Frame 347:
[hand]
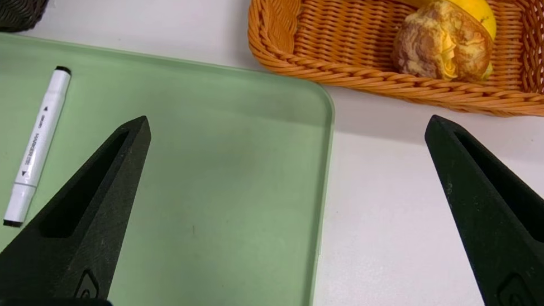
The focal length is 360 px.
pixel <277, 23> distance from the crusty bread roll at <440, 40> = 133 millimetres
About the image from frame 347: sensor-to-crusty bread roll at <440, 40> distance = 288 millimetres
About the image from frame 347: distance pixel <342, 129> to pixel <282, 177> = 76 millimetres
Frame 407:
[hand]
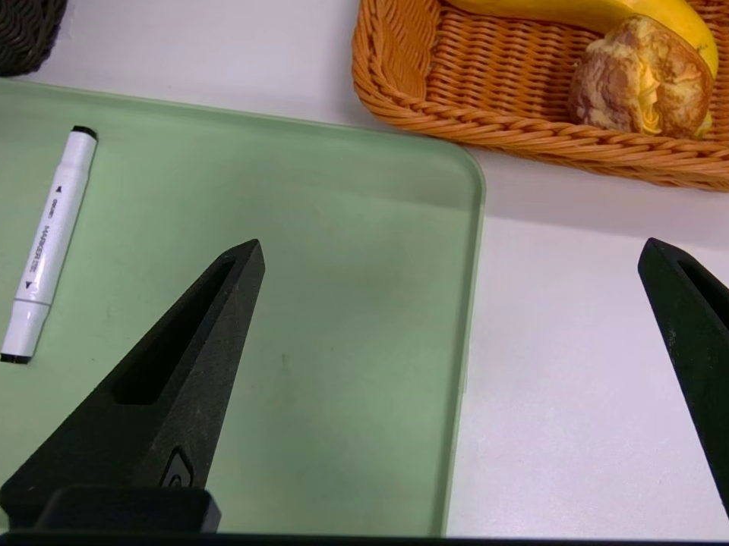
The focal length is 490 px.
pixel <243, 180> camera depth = 337 millimetres
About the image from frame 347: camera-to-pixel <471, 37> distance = 284 millimetres
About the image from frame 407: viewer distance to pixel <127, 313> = 318 millimetres
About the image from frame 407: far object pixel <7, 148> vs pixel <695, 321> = pixel <7, 148>
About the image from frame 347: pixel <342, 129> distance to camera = 354 millimetres
